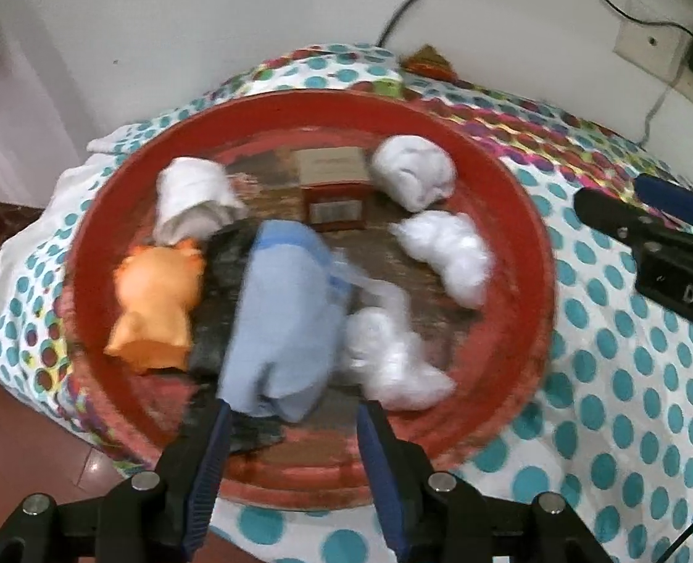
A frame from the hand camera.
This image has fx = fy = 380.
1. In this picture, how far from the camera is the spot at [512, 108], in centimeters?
roughly 39.4 cm
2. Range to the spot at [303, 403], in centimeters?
roughly 17.5 cm
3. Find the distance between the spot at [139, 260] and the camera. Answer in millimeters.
roughly 196 mm
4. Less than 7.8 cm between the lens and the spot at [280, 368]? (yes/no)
no
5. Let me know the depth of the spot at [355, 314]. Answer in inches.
roughly 7.5 in
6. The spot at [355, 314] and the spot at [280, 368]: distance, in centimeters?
roughly 5.1 cm
